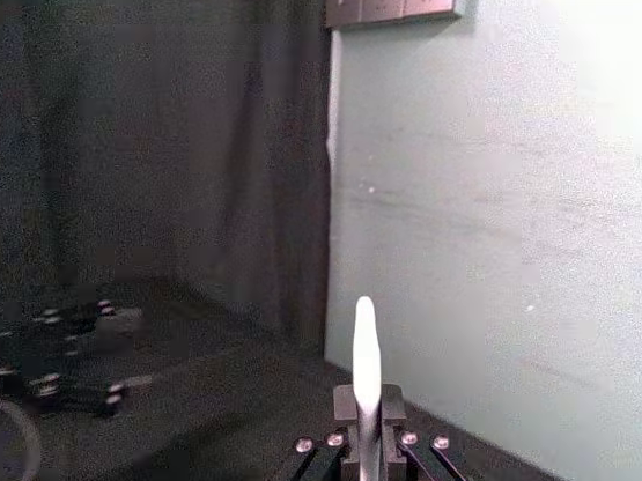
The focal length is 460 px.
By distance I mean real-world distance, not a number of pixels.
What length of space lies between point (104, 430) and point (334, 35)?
2.478 ft

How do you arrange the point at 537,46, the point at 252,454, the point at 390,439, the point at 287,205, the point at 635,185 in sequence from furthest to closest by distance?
the point at 287,205 → the point at 537,46 → the point at 635,185 → the point at 252,454 → the point at 390,439

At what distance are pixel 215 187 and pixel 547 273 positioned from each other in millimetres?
600

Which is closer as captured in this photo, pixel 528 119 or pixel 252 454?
pixel 252 454

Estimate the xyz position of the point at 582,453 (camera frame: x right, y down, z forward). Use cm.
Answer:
(39.9, 32.6, 68.4)

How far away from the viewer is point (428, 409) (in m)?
0.865

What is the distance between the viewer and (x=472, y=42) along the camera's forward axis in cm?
69.9

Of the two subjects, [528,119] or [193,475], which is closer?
[193,475]

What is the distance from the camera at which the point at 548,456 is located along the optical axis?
28.32 inches

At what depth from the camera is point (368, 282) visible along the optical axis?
91.8 cm

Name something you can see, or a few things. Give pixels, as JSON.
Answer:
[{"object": "handle", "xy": [362, 343]}]

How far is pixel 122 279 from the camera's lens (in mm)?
854

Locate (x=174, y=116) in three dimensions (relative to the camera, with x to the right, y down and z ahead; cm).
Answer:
(-25.9, -22.0, 80.5)

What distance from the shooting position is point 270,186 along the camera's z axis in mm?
909

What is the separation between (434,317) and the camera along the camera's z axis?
2.705 ft

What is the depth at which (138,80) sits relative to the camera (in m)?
0.759

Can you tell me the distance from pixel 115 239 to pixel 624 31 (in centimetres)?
84.8

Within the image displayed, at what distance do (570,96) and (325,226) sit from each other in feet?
1.612
